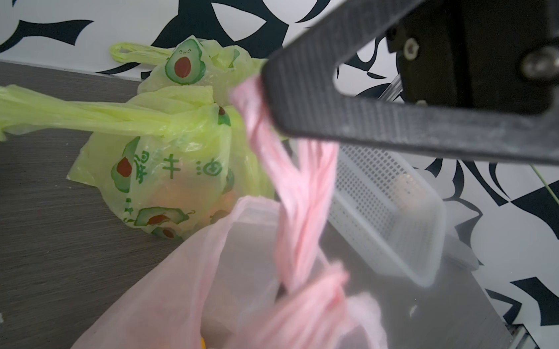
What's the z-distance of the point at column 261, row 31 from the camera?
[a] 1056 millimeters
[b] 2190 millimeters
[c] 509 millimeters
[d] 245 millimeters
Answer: c
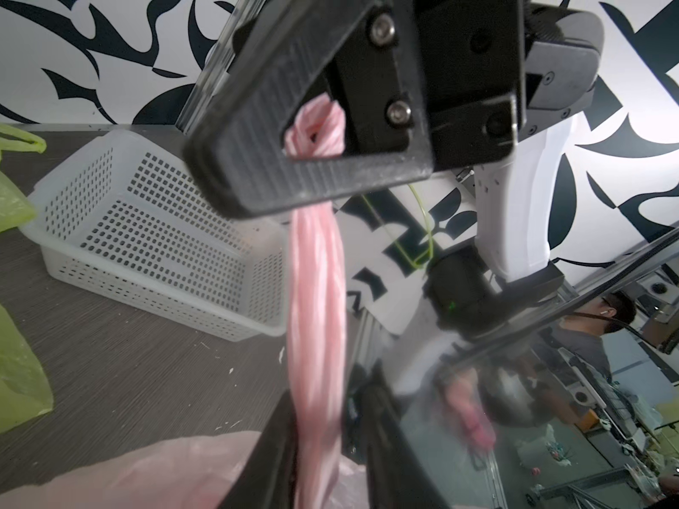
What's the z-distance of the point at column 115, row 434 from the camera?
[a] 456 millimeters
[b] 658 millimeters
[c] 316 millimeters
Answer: c
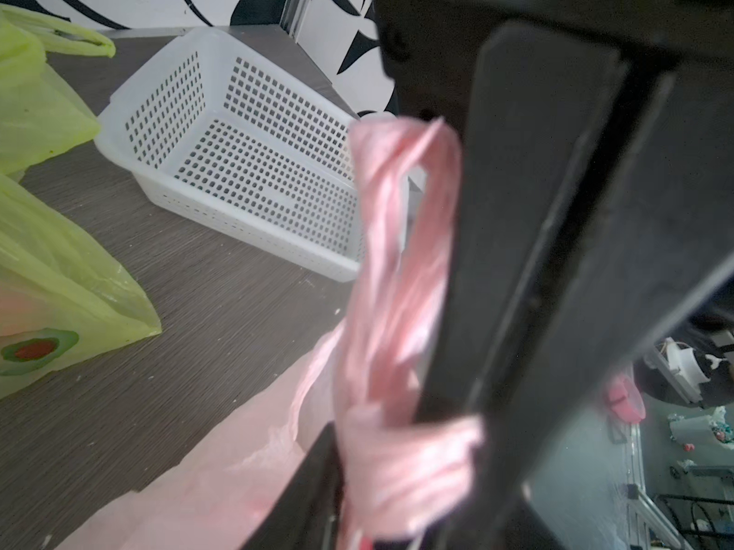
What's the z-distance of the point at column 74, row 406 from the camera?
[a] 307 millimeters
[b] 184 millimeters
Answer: a
